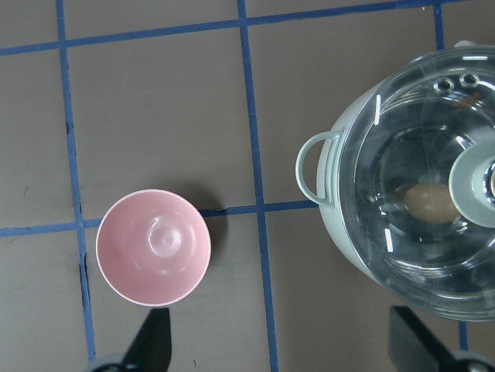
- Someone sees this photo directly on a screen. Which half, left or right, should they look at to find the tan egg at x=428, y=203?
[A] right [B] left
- A
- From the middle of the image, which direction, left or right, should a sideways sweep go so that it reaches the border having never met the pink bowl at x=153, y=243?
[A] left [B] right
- B
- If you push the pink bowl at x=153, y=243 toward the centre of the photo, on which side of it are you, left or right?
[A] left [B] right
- A
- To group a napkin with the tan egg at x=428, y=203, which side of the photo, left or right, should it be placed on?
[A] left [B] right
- B
